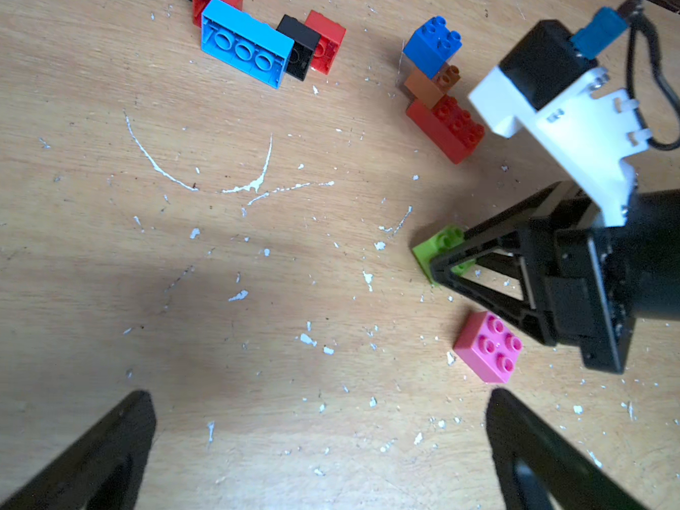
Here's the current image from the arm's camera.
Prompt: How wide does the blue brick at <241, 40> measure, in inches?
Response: 1.5 inches

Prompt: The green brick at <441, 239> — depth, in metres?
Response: 0.241 metres

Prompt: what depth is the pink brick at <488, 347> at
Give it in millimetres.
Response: 228 millimetres

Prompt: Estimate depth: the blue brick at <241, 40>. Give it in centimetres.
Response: 24.8 centimetres

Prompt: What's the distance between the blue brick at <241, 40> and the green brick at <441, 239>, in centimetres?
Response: 19.6 centimetres

